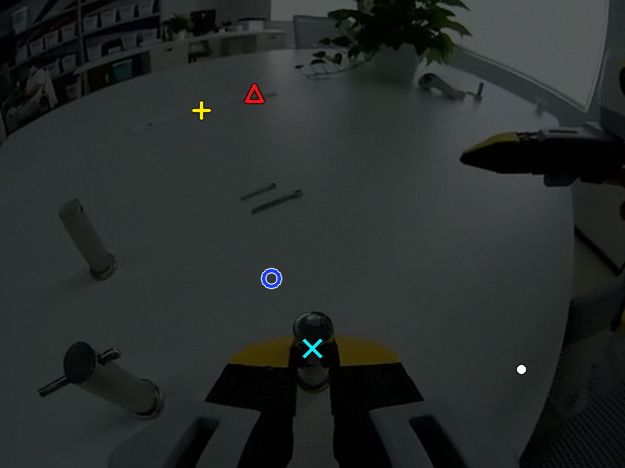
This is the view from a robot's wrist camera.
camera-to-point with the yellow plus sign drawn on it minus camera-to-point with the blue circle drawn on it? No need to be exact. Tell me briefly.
Looks like 22 centimeters.
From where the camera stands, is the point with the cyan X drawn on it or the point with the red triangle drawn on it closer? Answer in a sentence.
Going with the point with the cyan X drawn on it.
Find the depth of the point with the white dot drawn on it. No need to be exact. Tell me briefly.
Its depth is about 14 centimeters.
